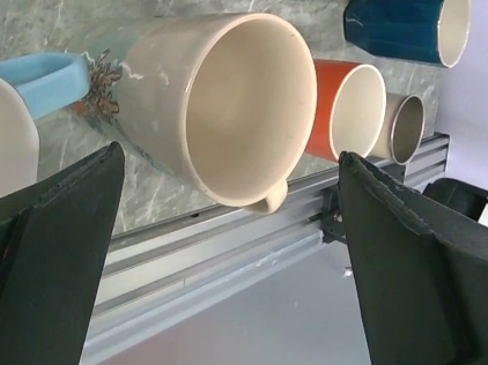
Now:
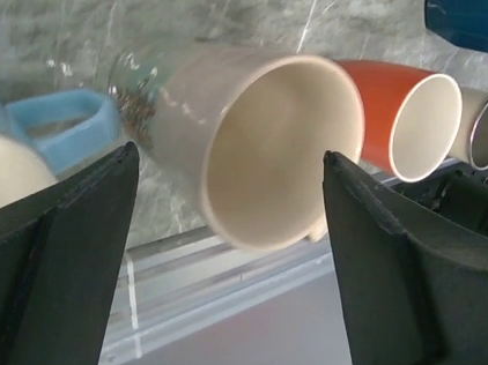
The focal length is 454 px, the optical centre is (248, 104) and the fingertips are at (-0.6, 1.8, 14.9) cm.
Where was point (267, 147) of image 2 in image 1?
[222, 123]
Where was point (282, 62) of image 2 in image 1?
[244, 19]
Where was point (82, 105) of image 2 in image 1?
[47, 66]
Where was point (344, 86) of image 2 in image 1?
[299, 50]
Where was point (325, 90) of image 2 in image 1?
[281, 54]
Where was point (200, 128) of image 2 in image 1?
[170, 89]
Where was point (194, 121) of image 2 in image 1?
[163, 82]
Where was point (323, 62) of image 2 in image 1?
[281, 21]
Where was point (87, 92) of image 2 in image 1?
[52, 54]
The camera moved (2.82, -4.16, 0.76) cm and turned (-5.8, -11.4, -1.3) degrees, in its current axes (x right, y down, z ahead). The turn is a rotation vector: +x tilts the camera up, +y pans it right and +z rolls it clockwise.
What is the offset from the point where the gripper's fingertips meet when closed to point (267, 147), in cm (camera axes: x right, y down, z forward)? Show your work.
In image 1: (222, 123)
Lens distortion: small
With the camera's turn undone = (222, 123) rotated by (5.8, 11.4, 1.3) degrees = (313, 77)
Shift in y = 77 - 147 = -70 px
Pixels from centre = 77 - 104 = -27 px
Depth = (focal length × move down - pixels from centre × move ahead) / shift = (454 × (-4.16) - (-27) × 0.76) / (-70) = (-1888.64 - (-20.52)) / (-70) = -1868.12 / (-70) = 26.7 cm
Right of the camera = (x - centre x) × depth / focal length = (267 - 248) × 26.7 / 454 = 1.1 cm
Down from the camera = (y - centre y) × depth / focal length = (147 - 104) × 26.7 / 454 = 2.5 cm
Offset = (right, down, depth) - fingertips = (1.1, 2.5, 26.7) - (-0.6, 1.8, 14.9) = (1.7, 0.7, 11.8) cm
Would closing now pinch that exact spot? no
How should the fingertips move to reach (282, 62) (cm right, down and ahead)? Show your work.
In image 1: (244, 19)
Lens distortion: small
With the camera's turn undone = (244, 19) rotated by (5.8, 11.4, 1.3) degrees = (339, -31)
Shift in y = -31 - 62 = -93 px
Pixels from centre = -31 - 104 = -135 px
Depth = (focal length × move down - pixels from centre × move ahead) / shift = (454 × (-4.16) - (-135) × 0.76) / (-93) = (-1888.64 - (-102.6)) / (-93) = -1786.04 / (-93) = 19.2 cm
Right of the camera = (x - centre x) × depth / focal length = (282 - 248) × 19.2 / 454 = 1.4 cm
Down from the camera = (y - centre y) × depth / focal length = (62 - 104) × 19.2 / 454 = -1.8 cm
Offset = (right, down, depth) - fingertips = (1.4, -1.8, 19.2) - (-0.6, 1.8, 14.9) = (2.0, -3.6, 4.3) cm
Would closing now pinch that exact spot? no
